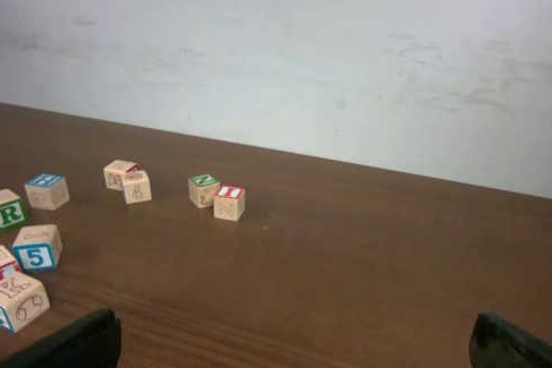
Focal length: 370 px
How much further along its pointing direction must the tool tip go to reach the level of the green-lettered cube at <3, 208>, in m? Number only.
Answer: 0.269
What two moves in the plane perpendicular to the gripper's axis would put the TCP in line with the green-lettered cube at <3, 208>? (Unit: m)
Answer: 0.308 left and 0.102 down
